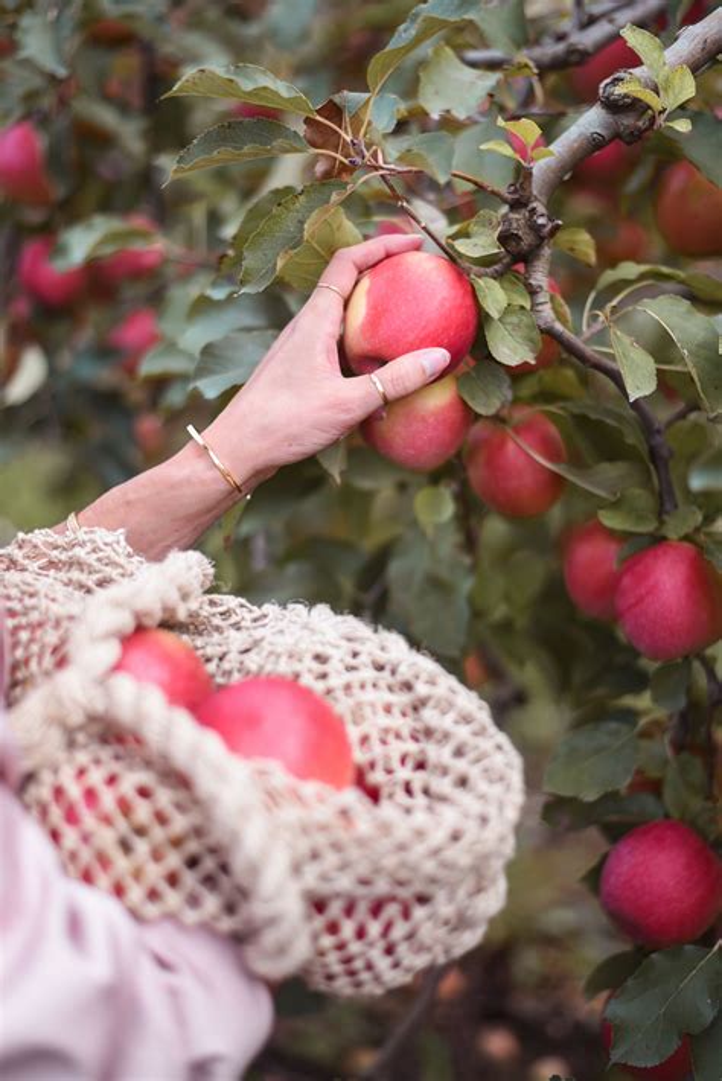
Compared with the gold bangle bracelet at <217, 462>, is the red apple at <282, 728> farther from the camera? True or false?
False
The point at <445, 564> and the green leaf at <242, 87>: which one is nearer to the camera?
The nearer one is the green leaf at <242, 87>.
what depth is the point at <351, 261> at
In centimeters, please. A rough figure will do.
Around 105 cm.
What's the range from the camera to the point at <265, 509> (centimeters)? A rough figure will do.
126 cm.
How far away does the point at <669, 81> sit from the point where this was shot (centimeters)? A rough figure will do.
About 100 cm.
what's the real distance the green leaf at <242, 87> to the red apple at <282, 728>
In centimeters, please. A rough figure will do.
About 38 cm apart.
